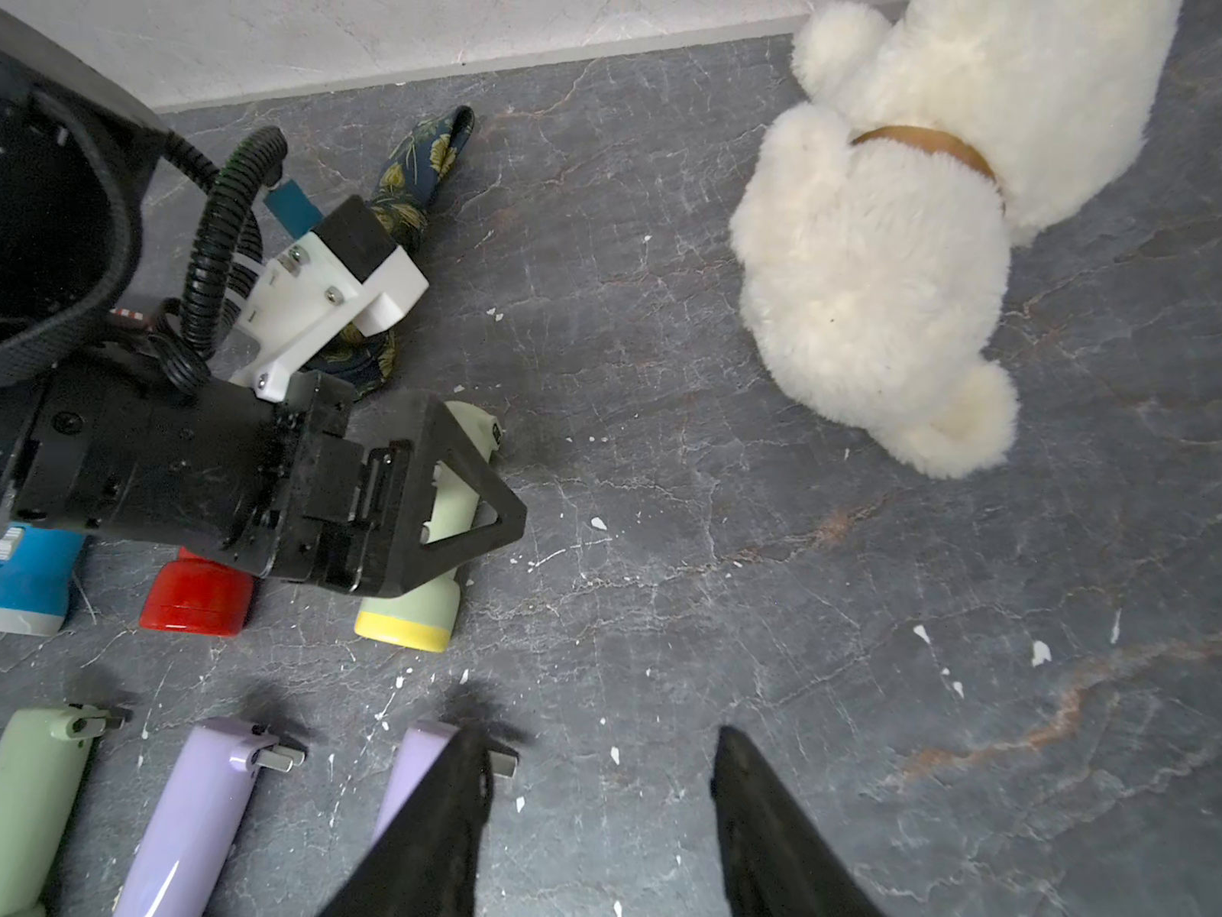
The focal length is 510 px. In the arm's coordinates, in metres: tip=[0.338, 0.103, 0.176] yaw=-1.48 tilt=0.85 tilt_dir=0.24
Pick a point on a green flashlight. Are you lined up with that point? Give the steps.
Green flashlight: at (17, 801)
Where the gripper would land if lowered straight down: (663, 705)
Error right in the image: about -0.322 m
Error up in the image: about -0.045 m
Image right, in the arm's axes = (cos(yaw), sin(yaw)) = (cos(-1.48), sin(-1.48)) = (0.091, -0.996)
Image up, in the arm's axes = (-sin(yaw), cos(yaw)) = (0.996, 0.091)
Move = error right * image right + error up * image up = -0.322 * (0.091, -0.996) + (-0.045) * (0.996, 0.091) = (-0.074, 0.317) m
Target = tip + move = (0.338, 0.103) + (-0.074, 0.317) = (0.264, 0.420) m
Length of the move = sqrt((-0.074)^2 + 0.317^2) = 0.326 m
Lined up (within 0.02 m)? 0.326 >= 0.02, so no
